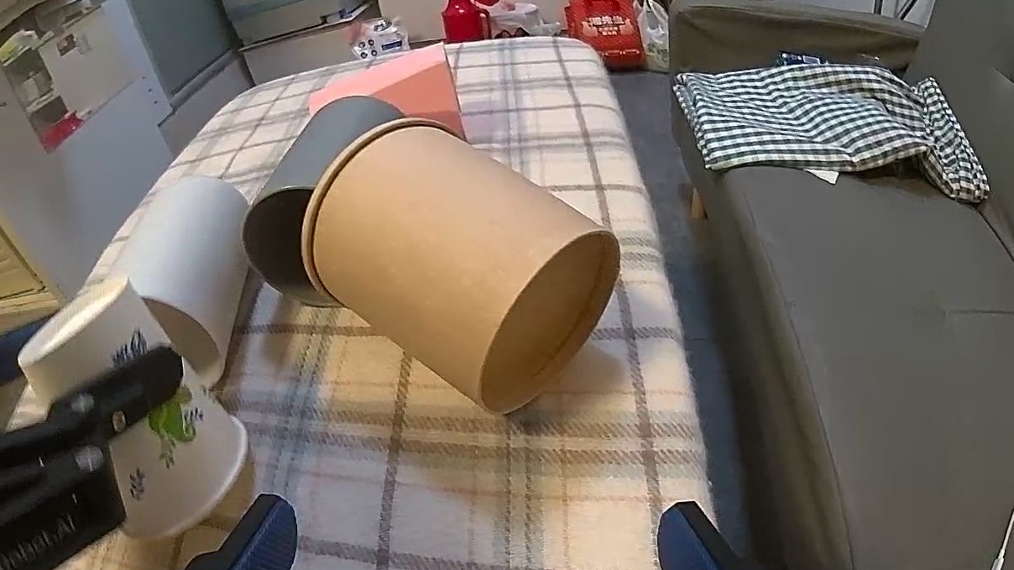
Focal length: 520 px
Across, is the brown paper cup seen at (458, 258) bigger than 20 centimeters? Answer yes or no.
No.
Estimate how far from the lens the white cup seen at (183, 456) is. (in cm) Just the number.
15.9
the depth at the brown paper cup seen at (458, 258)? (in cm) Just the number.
15.0
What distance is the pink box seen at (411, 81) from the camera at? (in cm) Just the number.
28.5
